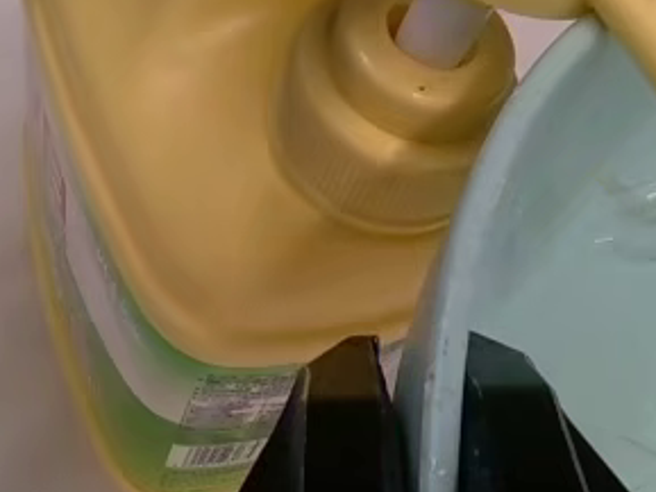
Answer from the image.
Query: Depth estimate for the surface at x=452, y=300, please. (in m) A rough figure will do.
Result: 0.08 m.
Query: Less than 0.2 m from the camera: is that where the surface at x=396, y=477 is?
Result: Yes.
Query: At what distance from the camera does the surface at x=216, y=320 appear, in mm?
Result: 127 mm.
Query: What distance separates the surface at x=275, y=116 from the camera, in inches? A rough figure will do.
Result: 5 in.
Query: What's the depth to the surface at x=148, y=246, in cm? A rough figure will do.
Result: 13 cm.
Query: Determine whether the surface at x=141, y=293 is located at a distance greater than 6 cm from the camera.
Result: Yes.
